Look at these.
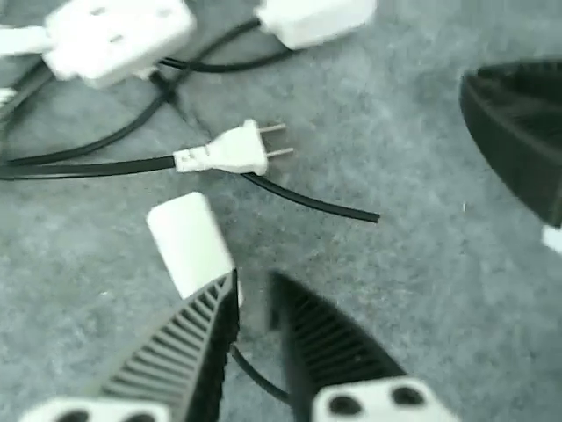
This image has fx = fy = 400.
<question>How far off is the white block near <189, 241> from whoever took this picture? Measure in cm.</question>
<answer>16.8 centimeters</answer>
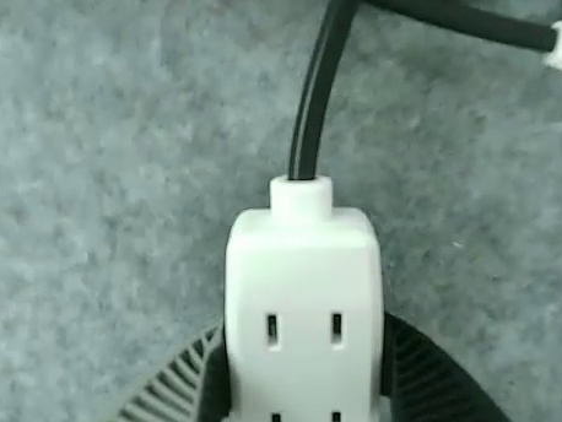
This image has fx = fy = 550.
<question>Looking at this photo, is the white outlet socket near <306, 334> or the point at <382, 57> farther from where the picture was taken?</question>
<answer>the point at <382, 57></answer>
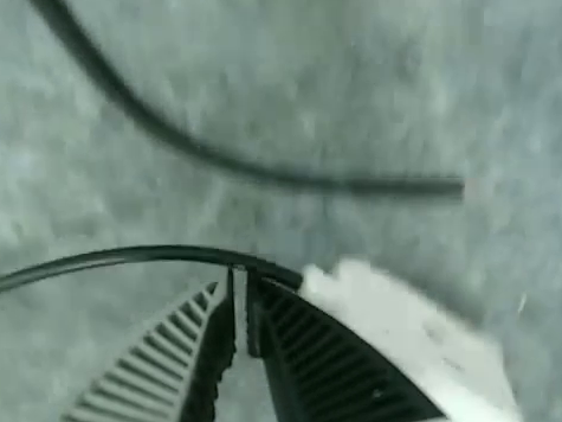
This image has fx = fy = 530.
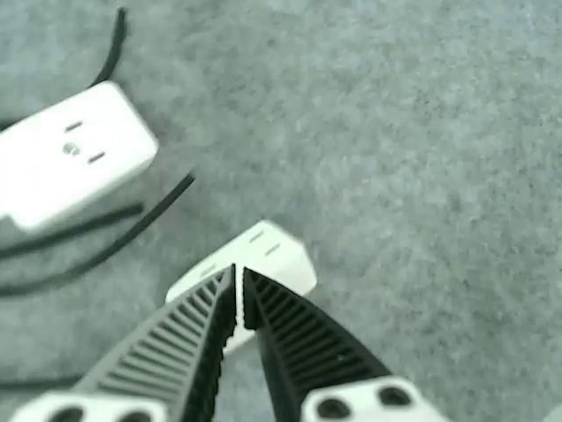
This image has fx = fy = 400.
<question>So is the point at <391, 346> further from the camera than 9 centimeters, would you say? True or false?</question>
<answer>true</answer>
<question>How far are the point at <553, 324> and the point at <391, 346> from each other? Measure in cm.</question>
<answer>11.1 centimeters</answer>
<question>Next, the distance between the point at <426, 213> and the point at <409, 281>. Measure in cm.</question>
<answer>3.7 centimeters</answer>
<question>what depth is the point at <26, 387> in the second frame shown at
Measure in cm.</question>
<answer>13.1 centimeters</answer>
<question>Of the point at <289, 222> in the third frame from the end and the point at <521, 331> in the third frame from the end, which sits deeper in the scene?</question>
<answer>the point at <521, 331> in the third frame from the end</answer>
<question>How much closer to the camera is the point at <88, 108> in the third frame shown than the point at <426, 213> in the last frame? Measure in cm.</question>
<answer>8.1 centimeters</answer>
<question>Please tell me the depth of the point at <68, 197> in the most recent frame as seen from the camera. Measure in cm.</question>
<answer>12.5 centimeters</answer>
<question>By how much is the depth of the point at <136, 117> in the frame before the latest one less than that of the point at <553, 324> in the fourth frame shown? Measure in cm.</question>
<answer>10.1 centimeters</answer>
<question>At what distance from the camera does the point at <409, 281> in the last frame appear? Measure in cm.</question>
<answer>19.4 centimeters</answer>
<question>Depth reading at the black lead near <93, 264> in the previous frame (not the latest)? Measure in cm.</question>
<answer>12.9 centimeters</answer>
